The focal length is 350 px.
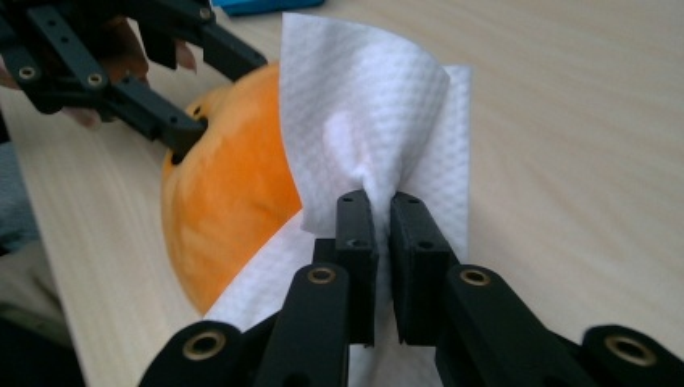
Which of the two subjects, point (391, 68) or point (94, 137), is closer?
point (391, 68)

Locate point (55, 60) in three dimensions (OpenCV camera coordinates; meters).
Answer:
(-0.127, -0.060, 0.154)

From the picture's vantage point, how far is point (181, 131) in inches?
5.74

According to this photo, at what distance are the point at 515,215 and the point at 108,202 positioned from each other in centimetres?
25.8

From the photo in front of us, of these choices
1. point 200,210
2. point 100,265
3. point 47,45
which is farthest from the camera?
point 100,265

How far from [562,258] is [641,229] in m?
0.045

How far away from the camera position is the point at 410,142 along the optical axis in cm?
11.2

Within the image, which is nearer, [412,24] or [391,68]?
[391,68]

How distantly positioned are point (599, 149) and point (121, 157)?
0.323 meters

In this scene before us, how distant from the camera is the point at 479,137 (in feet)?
0.739

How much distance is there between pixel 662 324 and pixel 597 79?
0.545 feet

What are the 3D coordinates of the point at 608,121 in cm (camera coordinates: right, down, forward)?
(16.9, -4.6, 21.8)

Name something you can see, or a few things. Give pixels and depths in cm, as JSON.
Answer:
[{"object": "orange plush toy", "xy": [229, 200], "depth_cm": 13.3}, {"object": "tissue", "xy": [371, 113], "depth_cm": 11.1}]

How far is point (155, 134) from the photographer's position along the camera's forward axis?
153 millimetres

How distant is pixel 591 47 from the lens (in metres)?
0.259

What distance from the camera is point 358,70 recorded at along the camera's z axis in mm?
119

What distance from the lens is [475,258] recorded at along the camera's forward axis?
0.594 feet

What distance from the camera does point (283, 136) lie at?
0.116 m
